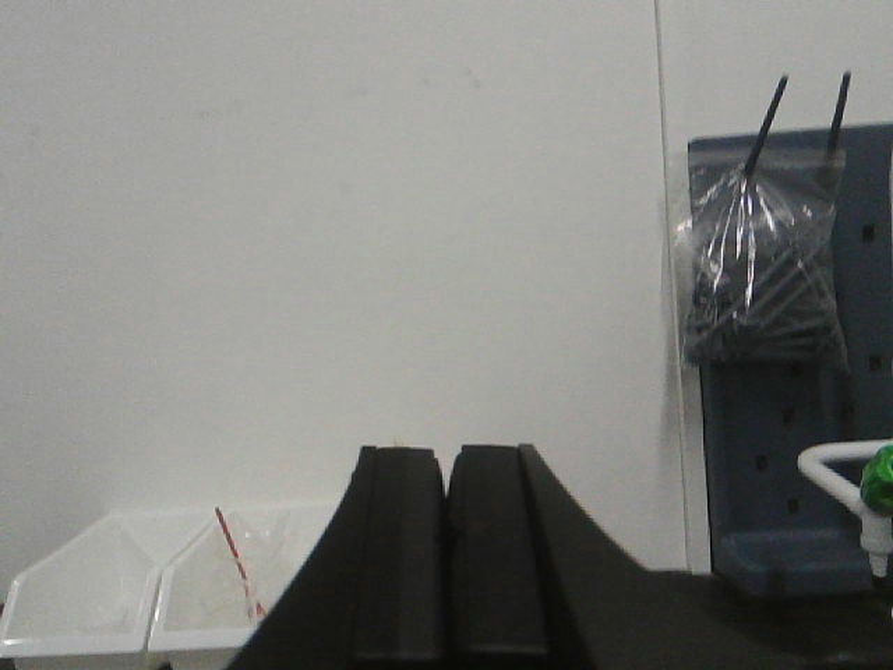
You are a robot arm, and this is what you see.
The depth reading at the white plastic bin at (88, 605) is 798 mm.
